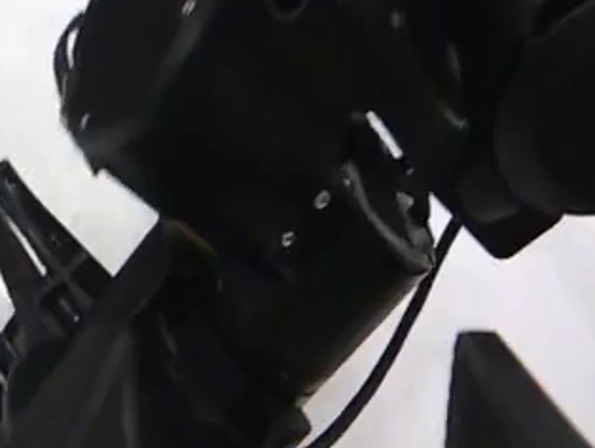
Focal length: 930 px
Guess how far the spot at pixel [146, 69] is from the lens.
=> Its depth is about 0.173 m.
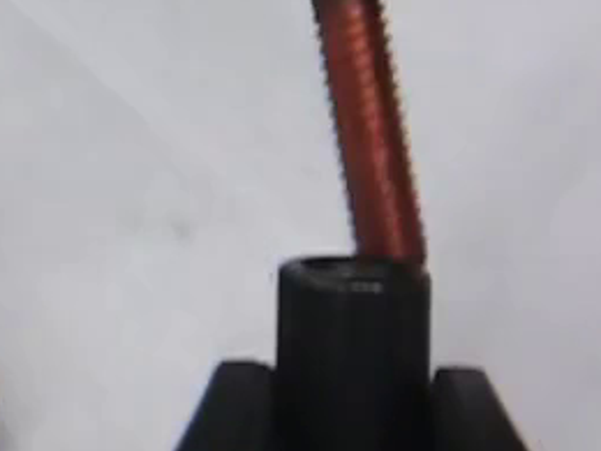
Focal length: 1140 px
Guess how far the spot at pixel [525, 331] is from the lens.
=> Its depth is about 0.369 m.
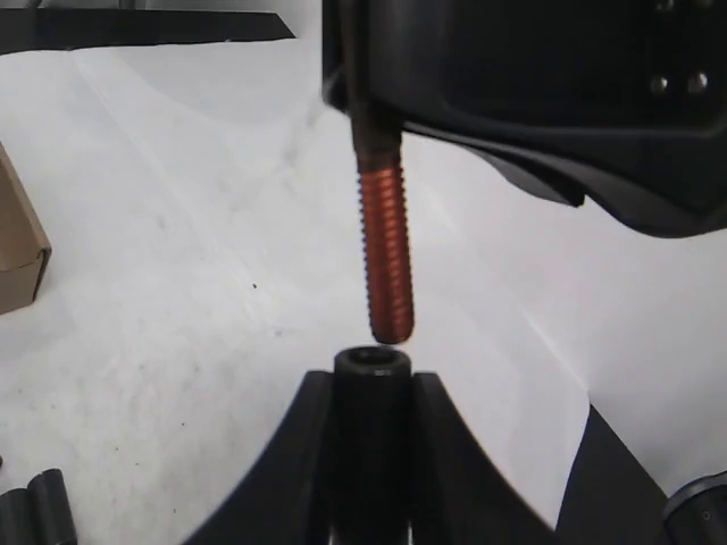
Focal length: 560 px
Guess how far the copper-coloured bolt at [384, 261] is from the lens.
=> Its depth is about 0.116 m.
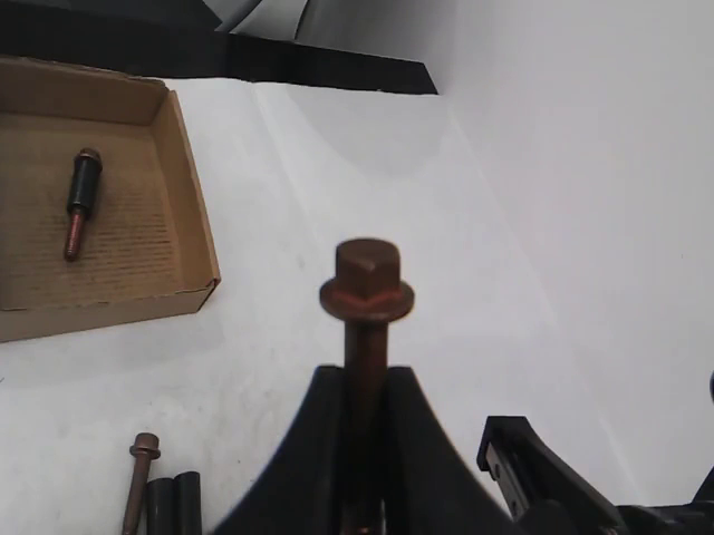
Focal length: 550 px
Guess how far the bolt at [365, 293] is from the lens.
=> Its depth is about 0.099 m.
